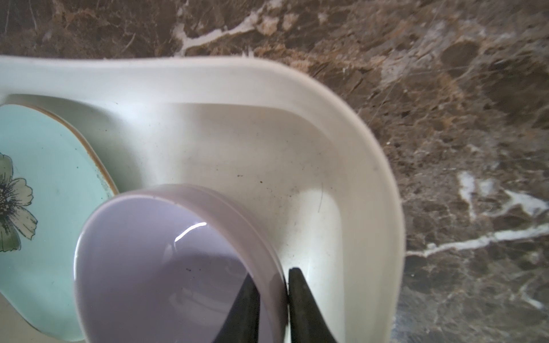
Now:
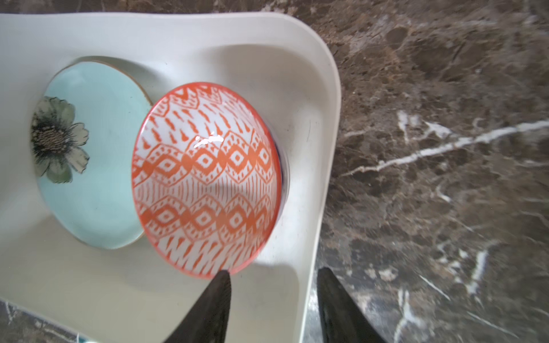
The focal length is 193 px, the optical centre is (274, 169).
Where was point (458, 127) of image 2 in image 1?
out of view
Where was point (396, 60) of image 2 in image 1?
[458, 94]
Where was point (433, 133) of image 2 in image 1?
[518, 207]
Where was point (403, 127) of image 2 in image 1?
[467, 196]
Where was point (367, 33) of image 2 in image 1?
[409, 51]
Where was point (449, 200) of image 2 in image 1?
[541, 306]
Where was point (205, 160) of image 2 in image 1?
moved
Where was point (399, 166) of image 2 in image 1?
[459, 252]
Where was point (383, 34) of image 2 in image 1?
[436, 53]
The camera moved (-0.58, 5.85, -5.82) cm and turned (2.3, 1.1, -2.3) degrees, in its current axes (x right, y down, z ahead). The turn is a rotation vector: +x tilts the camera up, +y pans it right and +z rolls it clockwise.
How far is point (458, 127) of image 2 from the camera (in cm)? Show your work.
Match in image 1: out of view, so can't triangulate
Depth by eye: about 16.1 cm
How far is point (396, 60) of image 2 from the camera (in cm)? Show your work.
Match in image 1: (458, 94)
Lens distortion: small, but non-square pixels can throw off triangulation
Depth by eye: about 16.7 cm
